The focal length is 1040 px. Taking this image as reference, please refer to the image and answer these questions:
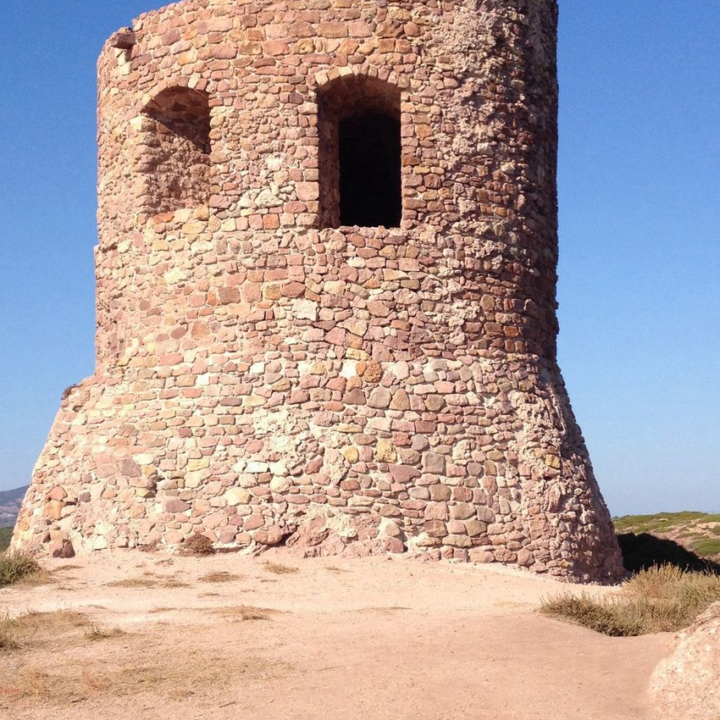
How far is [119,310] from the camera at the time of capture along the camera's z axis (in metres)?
12.3

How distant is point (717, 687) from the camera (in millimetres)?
5284

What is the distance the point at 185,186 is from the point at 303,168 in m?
1.91

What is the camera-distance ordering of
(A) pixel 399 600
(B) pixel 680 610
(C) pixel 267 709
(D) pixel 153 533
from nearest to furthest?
1. (C) pixel 267 709
2. (B) pixel 680 610
3. (A) pixel 399 600
4. (D) pixel 153 533

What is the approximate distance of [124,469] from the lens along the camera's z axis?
11.1m

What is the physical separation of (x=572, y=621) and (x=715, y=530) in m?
9.80

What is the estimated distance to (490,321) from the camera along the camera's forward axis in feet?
37.8

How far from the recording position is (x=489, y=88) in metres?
11.7

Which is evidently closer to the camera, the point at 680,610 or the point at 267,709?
the point at 267,709

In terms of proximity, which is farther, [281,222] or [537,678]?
[281,222]

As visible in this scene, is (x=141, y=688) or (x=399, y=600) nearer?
(x=141, y=688)

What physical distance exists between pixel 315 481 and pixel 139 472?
1.96m

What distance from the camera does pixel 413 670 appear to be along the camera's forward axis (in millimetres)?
6319

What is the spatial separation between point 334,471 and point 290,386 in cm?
101

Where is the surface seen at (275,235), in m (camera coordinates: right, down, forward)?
(-0.91, -1.35, 11.18)

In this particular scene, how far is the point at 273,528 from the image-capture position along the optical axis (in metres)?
10.4

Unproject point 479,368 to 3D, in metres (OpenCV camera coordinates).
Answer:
(1.28, 0.08, 11.31)

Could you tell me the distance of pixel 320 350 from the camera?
10916 mm

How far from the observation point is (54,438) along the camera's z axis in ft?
39.8

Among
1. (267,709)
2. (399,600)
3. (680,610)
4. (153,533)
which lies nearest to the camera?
(267,709)

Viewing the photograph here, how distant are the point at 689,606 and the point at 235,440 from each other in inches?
198

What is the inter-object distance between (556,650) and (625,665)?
0.57 meters

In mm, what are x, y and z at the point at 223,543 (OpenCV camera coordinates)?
(-1353, 1806, 10354)
